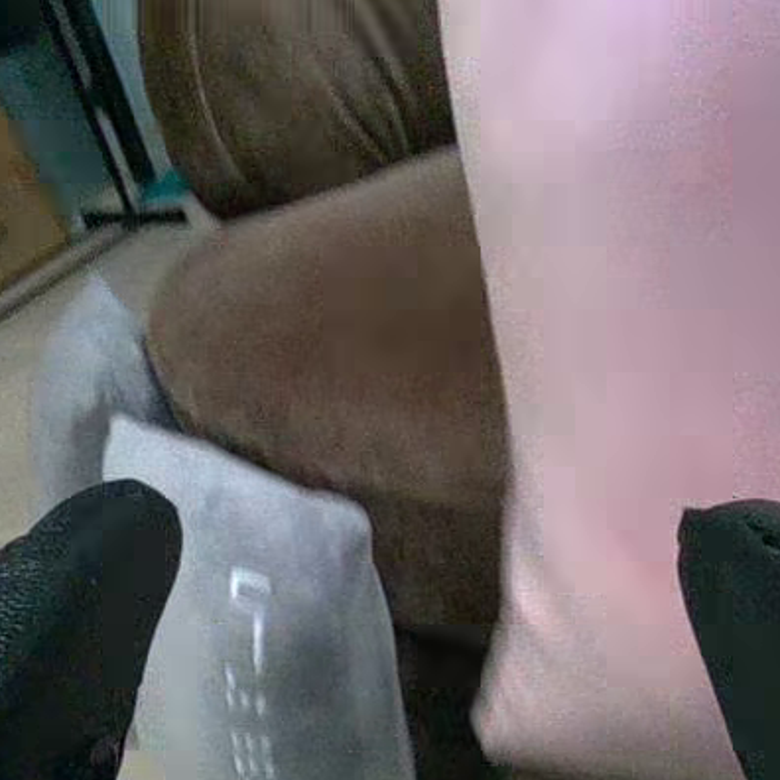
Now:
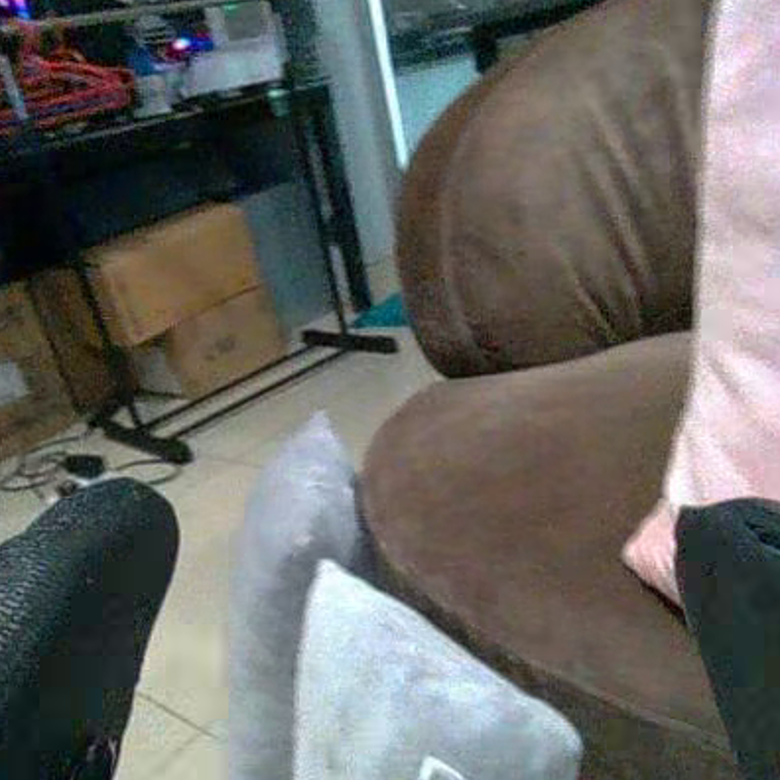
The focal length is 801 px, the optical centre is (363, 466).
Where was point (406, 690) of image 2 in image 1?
[208, 514]
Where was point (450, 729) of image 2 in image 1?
[251, 539]
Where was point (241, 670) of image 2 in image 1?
hidden
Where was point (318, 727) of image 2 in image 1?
hidden
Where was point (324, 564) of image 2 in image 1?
[116, 421]
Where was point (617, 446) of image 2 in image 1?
[389, 254]
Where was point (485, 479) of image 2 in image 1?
[266, 307]
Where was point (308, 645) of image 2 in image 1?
hidden
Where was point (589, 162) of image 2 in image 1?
out of view
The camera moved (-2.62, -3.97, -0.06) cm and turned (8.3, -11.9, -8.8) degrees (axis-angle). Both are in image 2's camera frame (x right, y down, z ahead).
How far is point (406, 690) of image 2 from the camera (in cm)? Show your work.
Same point in image 1: (208, 514)
Lens distortion: small
Without the rotation = (208, 514) rotated by (-8.3, 11.9, 8.8) degrees = (360, 618)
Disparity in y = 618 - 690 = -72 px
Pixels from centre = 618 - 466 = 152 px
Depth = (focal length * move down - pixels from centre * move ahead) / disparity = (801 * (-3.97) - 152 * (-0.06)) / (-72) = (-3179.97 - (-9.12)) / (-72) = -3170.85 / (-72) = 44.0 cm
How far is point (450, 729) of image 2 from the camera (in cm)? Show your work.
Same point in image 1: (251, 539)
Lens distortion: small
Without the rotation = (251, 539) rotated by (-8.3, 11.9, 8.8) degrees = (398, 652)
Disparity in y = 652 - 729 = -77 px
Pixels from centre = 652 - 466 = 186 px
Depth = (focal length * move down - pixels from centre * move ahead) / disparity = (801 * (-3.97) - 186 * (-0.06)) / (-77) = (-3179.97 - (-11.16)) / (-77) = -3168.81 / (-77) = 41.2 cm
